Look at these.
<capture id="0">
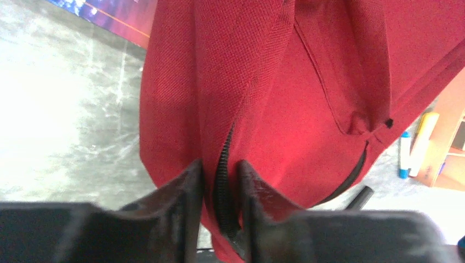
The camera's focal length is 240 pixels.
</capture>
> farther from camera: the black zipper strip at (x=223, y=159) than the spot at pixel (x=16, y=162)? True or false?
False.
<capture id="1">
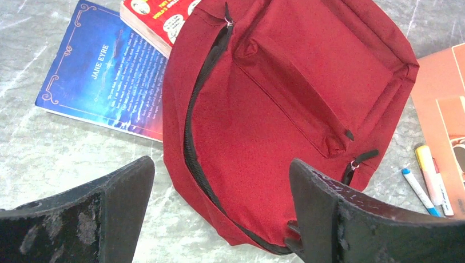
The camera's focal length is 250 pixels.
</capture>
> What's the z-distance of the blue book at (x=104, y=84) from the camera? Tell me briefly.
About 0.301 meters.
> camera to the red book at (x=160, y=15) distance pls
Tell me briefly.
Estimated at 0.315 meters.
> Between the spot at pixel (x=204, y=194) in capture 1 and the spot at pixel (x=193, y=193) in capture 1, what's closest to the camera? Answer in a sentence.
The closer one is the spot at pixel (x=204, y=194) in capture 1.
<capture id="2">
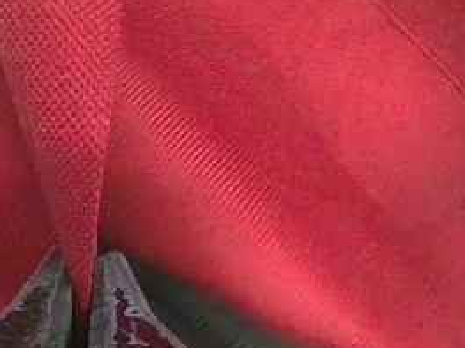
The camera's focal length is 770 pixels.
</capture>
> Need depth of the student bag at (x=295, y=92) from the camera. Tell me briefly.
Roughly 0.255 meters.
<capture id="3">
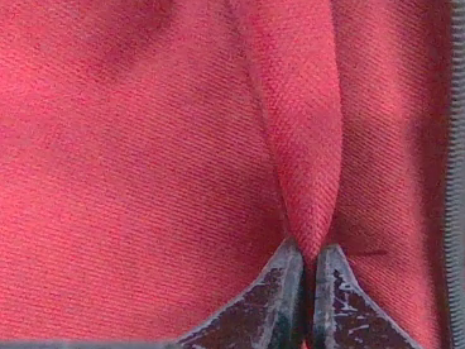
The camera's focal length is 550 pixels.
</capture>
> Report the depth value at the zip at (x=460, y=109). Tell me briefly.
0.138 meters, roughly.
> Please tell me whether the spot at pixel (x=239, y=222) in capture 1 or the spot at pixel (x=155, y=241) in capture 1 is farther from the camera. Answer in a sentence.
I think the spot at pixel (x=155, y=241) in capture 1.
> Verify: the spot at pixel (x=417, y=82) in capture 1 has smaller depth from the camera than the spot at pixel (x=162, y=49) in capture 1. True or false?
False.
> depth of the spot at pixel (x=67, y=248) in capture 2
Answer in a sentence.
The spot at pixel (x=67, y=248) in capture 2 sits about 0.128 meters away.
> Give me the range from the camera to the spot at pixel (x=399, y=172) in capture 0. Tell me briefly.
Approximately 0.472 meters.
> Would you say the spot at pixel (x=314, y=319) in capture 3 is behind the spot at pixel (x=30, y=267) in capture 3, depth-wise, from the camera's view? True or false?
False.
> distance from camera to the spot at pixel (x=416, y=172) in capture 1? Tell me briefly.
Around 0.477 meters.
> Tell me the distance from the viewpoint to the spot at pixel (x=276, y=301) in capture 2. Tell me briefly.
0.197 meters or so.
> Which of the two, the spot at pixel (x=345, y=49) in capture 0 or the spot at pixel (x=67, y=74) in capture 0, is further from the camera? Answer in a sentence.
The spot at pixel (x=345, y=49) in capture 0 is the more distant one.
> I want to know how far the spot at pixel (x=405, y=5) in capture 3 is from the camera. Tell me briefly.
Roughly 0.136 meters.
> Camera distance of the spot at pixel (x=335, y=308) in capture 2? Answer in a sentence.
Its depth is about 0.211 meters.
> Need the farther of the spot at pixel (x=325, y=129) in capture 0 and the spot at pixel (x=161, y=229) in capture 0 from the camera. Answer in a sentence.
My answer is the spot at pixel (x=325, y=129) in capture 0.
